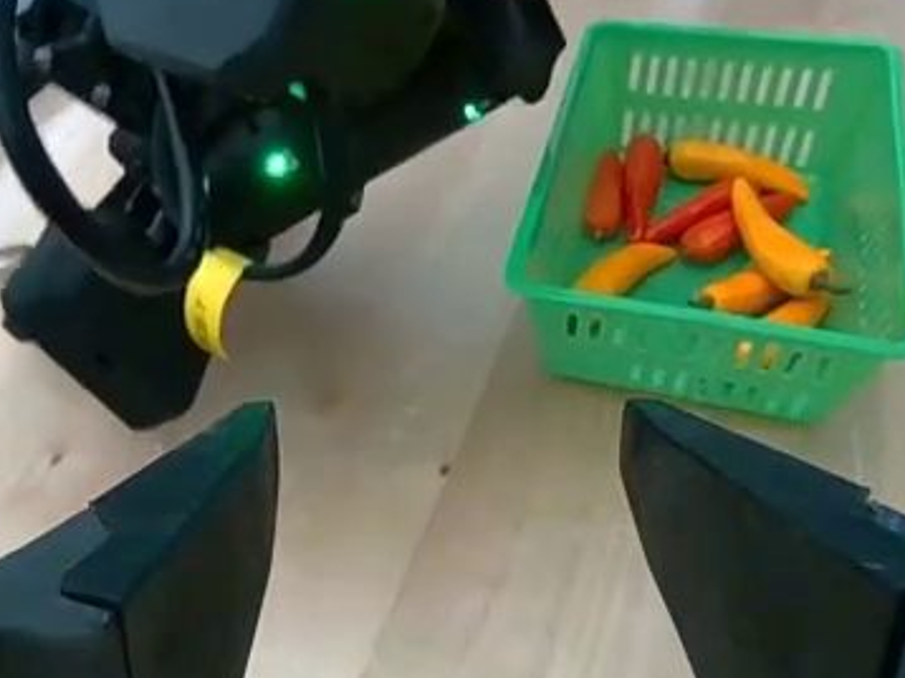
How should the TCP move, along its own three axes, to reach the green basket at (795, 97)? right 15.5 cm, up 2.4 cm, forward 23.1 cm
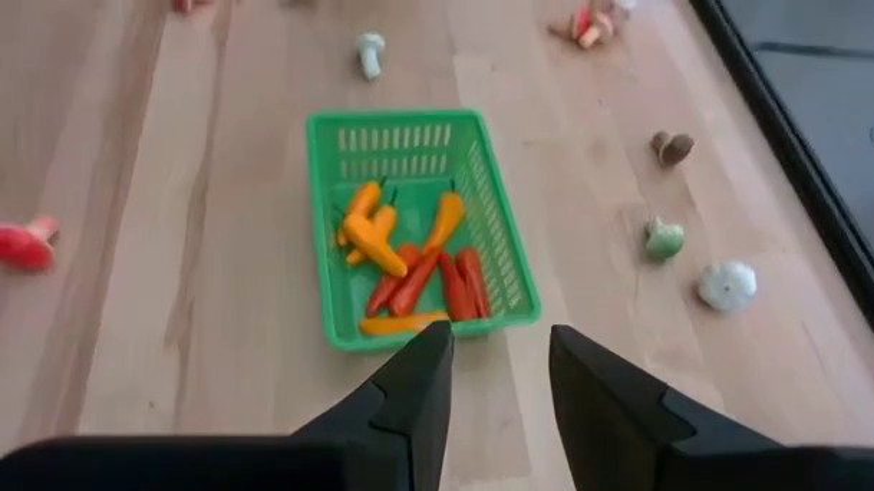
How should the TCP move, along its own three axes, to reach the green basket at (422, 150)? left 3.9 cm, up 1.4 cm, forward 23.3 cm
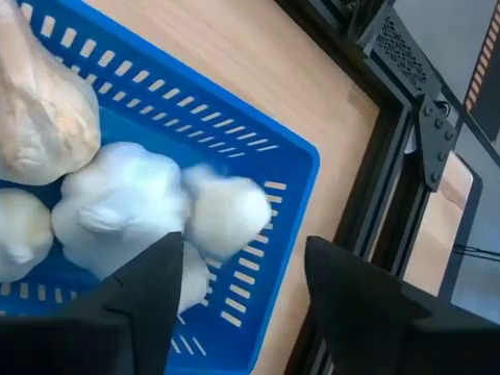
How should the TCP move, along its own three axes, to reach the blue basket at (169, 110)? left 3.3 cm, up 3.5 cm, forward 5.9 cm
